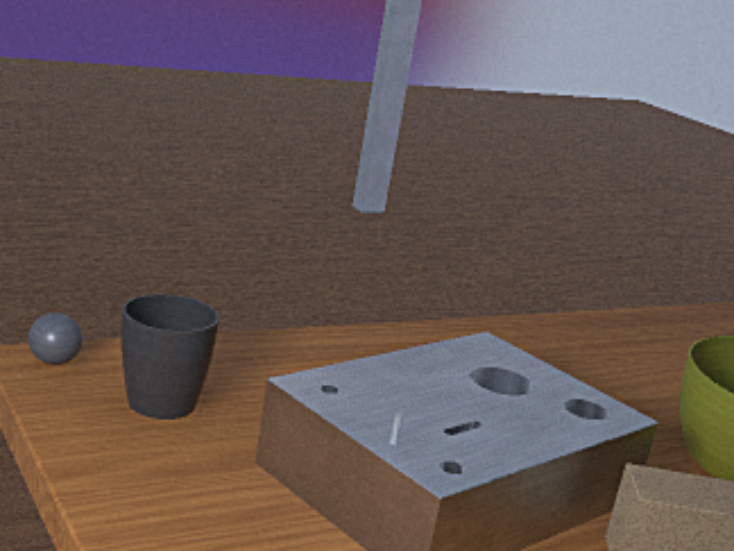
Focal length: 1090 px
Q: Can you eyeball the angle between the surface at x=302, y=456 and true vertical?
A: 0°
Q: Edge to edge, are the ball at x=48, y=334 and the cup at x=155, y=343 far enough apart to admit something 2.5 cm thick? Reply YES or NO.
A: YES
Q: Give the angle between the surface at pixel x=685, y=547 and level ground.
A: 90°
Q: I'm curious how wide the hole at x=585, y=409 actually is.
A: 2.8 cm
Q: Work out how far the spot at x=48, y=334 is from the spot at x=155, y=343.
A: 9.9 cm
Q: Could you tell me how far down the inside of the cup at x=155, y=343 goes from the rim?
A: 6.2 cm
